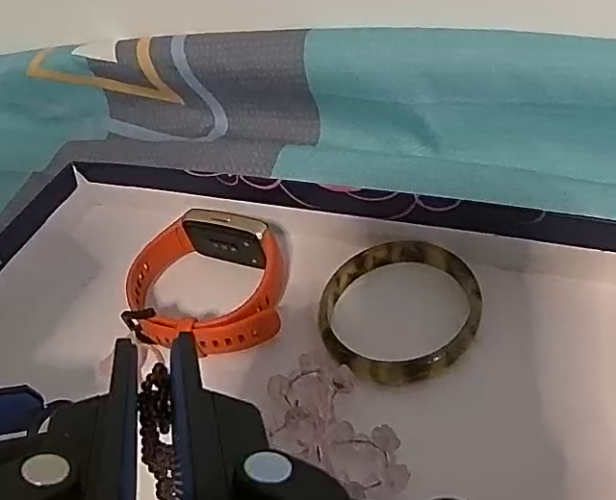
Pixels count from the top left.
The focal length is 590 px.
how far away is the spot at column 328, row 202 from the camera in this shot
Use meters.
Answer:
0.242 meters.
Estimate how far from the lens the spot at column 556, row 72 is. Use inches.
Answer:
10.0 inches.
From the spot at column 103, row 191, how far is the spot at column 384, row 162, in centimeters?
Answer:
14.9 centimeters.
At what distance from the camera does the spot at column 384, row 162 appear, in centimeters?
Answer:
30.1 centimeters.
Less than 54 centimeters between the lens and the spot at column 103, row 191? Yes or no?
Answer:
Yes.
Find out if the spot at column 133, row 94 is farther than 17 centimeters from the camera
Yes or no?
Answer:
Yes.
